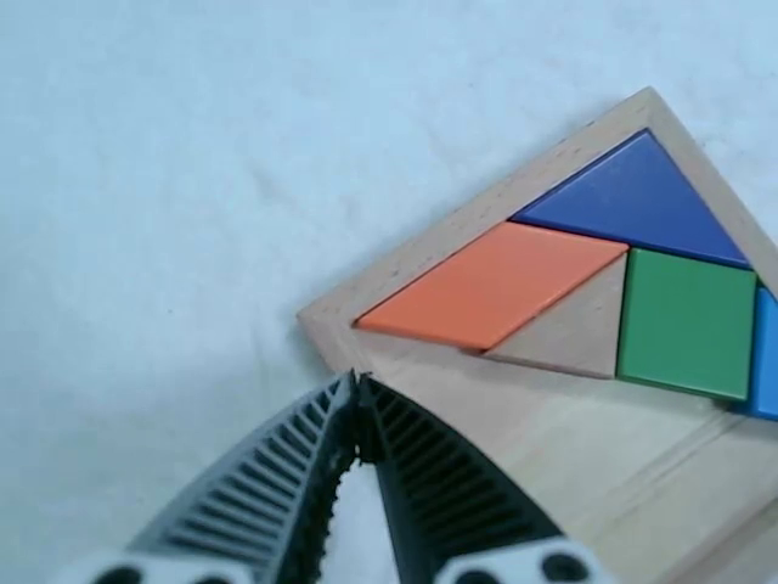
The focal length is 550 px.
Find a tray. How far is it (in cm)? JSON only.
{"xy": [584, 426], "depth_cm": 14.6}
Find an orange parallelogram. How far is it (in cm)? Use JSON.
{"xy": [494, 286], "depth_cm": 14.2}
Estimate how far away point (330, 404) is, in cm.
11.5
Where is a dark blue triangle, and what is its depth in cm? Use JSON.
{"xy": [638, 201], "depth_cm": 14.9}
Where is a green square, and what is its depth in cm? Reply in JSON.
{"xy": [688, 319], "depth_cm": 14.3}
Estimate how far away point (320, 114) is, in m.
0.158
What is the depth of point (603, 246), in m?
0.146
